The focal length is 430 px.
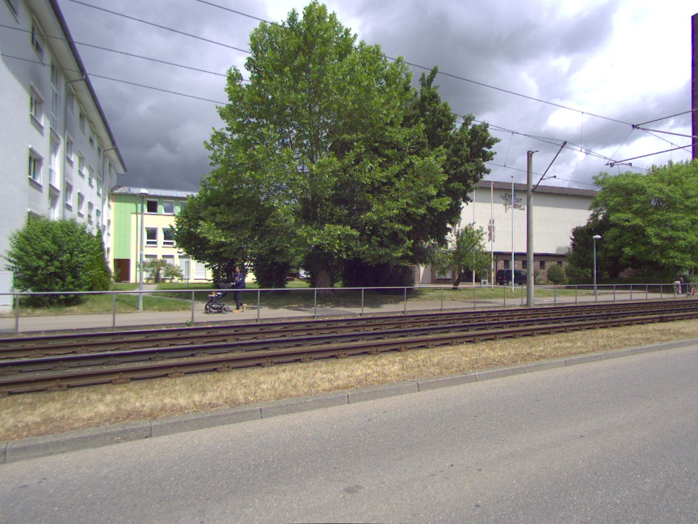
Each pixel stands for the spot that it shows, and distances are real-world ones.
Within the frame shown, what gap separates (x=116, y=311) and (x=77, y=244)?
9.16 feet

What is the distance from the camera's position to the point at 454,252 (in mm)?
31761

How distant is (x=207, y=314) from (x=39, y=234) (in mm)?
6061

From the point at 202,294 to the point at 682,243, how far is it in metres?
37.6

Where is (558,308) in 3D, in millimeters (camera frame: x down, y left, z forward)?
(1821, -8409, 17465)

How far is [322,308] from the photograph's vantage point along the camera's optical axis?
15.9 m

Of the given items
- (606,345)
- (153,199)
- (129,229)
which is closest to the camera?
(606,345)

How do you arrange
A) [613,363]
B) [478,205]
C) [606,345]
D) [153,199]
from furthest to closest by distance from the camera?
[478,205], [153,199], [606,345], [613,363]

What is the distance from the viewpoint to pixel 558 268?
5732 cm

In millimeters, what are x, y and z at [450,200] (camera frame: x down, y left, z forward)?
(-2864, -4906, 20928)

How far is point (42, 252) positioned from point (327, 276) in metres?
11.6

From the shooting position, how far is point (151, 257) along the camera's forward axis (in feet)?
137

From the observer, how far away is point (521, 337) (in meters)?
9.96

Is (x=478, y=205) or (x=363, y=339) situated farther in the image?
(x=478, y=205)

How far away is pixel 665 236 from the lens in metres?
36.0

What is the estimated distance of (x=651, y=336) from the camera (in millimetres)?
9490

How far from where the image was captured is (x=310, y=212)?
20.3 metres

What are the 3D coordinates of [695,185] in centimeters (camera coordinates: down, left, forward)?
(-618, -2928, 3710)

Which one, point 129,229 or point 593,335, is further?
point 129,229

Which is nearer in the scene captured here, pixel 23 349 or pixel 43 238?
pixel 23 349

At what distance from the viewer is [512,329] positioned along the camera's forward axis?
11.0m

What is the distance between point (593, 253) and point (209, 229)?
3623cm

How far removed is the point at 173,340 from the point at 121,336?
41.3 inches
